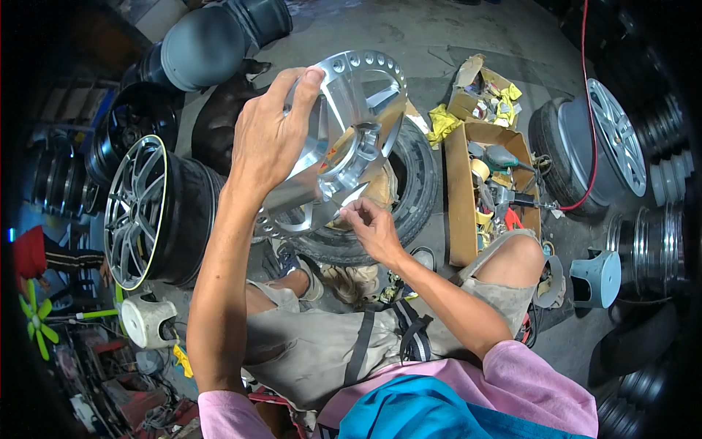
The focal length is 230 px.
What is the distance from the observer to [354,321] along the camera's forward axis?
41.9 cm

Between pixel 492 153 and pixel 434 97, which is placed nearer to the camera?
pixel 492 153

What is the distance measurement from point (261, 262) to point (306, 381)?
1.854 feet

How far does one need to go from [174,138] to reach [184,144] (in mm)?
123

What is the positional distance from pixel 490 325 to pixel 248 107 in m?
0.435

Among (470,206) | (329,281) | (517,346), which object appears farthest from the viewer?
(329,281)

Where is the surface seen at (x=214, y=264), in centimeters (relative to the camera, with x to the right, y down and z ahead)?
(-13.6, 3.4, 18.2)

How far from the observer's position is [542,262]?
0.313 metres

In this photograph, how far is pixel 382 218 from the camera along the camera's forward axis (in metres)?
0.386

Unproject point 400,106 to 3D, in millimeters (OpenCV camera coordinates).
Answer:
(85, -237, 388)

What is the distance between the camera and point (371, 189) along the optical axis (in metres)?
0.561

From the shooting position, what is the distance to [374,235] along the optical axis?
384mm

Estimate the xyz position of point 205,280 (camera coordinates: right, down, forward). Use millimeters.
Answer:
(-152, 52, 183)

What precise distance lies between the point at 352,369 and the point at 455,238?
498 millimetres

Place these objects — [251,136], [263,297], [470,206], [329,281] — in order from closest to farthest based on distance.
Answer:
1. [251,136]
2. [263,297]
3. [470,206]
4. [329,281]

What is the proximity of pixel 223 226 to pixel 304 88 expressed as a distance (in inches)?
5.76

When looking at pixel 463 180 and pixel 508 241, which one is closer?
pixel 508 241

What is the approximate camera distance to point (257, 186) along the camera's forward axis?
0.188m

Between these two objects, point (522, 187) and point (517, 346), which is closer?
point (517, 346)

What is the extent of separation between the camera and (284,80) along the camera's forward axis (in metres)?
0.177

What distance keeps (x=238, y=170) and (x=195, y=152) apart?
934mm

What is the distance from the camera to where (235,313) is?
0.681 feet

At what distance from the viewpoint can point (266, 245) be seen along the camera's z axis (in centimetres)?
77.1
